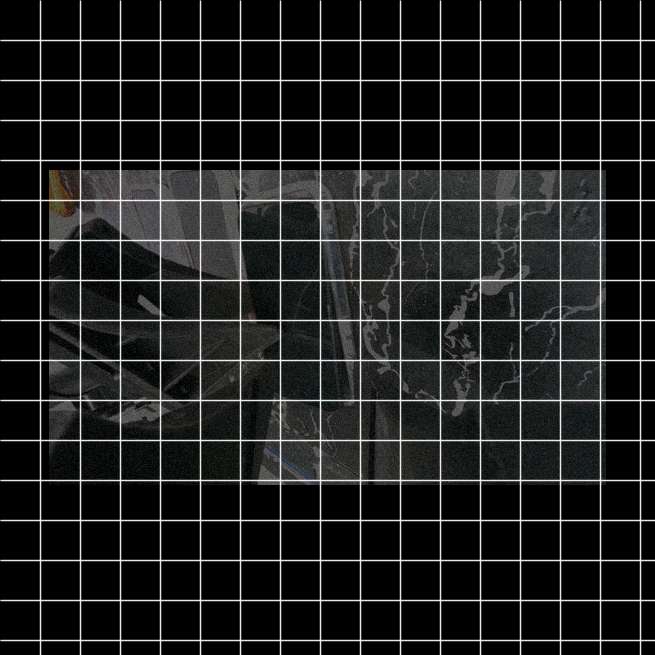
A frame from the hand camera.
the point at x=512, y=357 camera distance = 13 cm
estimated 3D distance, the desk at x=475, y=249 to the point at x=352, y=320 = 8 cm
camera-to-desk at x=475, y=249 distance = 12 cm
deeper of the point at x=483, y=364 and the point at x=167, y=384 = the point at x=167, y=384
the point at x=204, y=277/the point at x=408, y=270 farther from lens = the point at x=204, y=277
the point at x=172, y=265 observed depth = 20 cm
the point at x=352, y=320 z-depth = 19 cm
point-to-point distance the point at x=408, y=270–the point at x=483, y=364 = 6 cm
